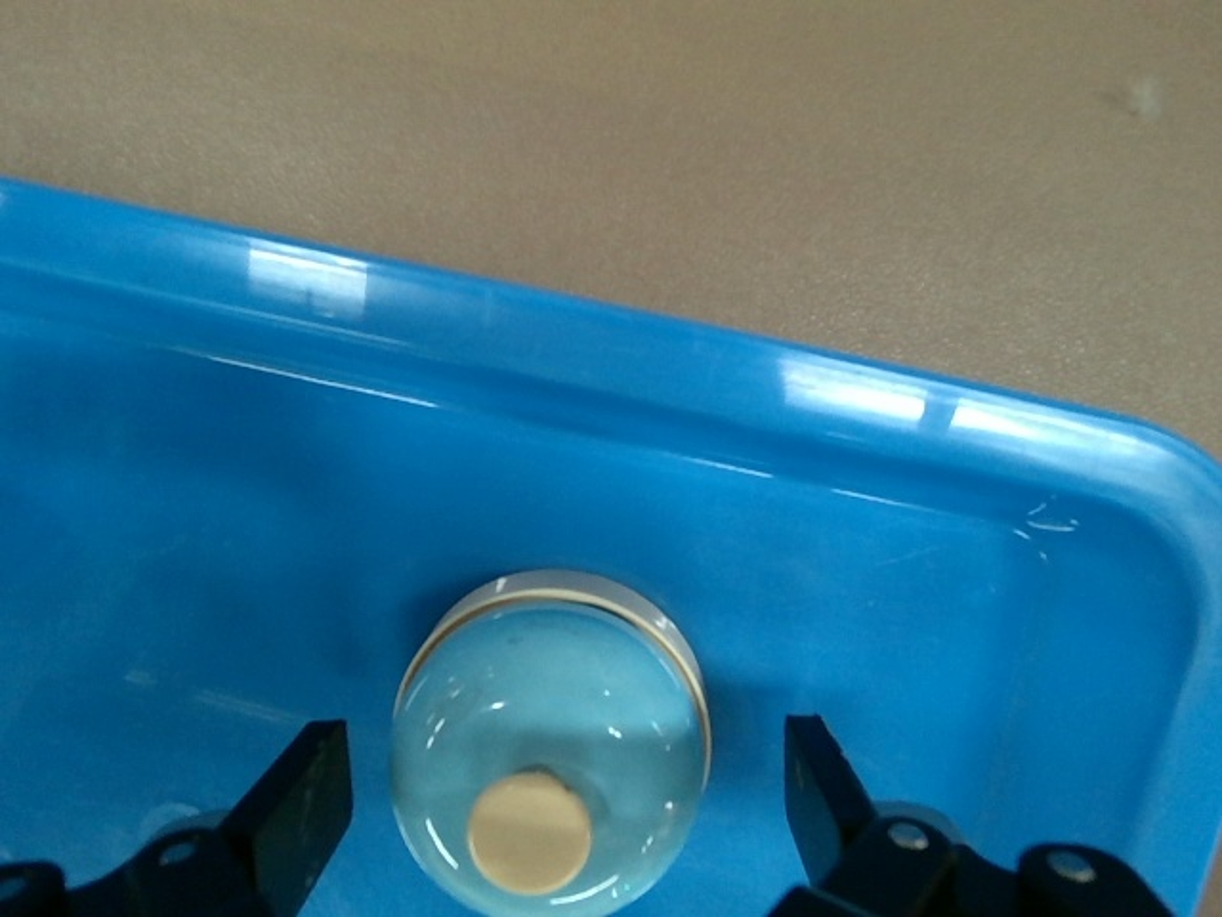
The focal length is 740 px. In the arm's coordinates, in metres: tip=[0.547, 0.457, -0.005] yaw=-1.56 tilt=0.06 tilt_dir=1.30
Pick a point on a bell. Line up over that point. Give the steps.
Bell: pixel (550, 740)
Going straight down, the gripper lands at: (566, 730)
Gap right in the picture ≈ 0.002 m
Gap up in the picture ≈ 0.017 m
Picture right, in the arm's axes = (cos(yaw), sin(yaw)) = (cos(-1.56), sin(-1.56)) = (0.011, -1.000)
Picture up, in the arm's axes = (-sin(yaw), cos(yaw)) = (1.000, 0.011)
Move = gap right × picture right + gap up × picture up = 0.002 × (0.011, -1.000) + 0.017 × (1.000, 0.011) = (0.017, -0.002) m
New position = tip + move = (0.547, 0.457) + (0.017, -0.002) = (0.564, 0.455) m
Length of the move = √(0.017² + (-0.002)²) = 0.017 m
Lined up before the move (within 0.02 m)? 0.017 < 0.02, so yes
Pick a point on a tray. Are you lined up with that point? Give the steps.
Tray: pixel (573, 383)
Going straight down, the gripper lands at: (566, 730)
Gap right in the picture ≈ 0.007 m
Gap up in the picture ≈ 0.076 m
Picture right, in the arm's axes = (cos(yaw), sin(yaw)) = (cos(-1.56), sin(-1.56)) = (0.011, -1.000)
Picture up, in the arm's axes = (-sin(yaw), cos(yaw)) = (1.000, 0.011)
Move = gap right × picture right + gap up × picture up = 0.007 × (0.011, -1.000) + 0.076 × (1.000, 0.011) = (0.076, -0.006) m
New position = tip + move = (0.547, 0.457) + (0.076, -0.006) = (0.623, 0.451) m
Length of the move = √(0.076² + (-0.006)²) = 0.076 m
Lined up (within 0.02 m)? 0.076 ≥ 0.02, so no
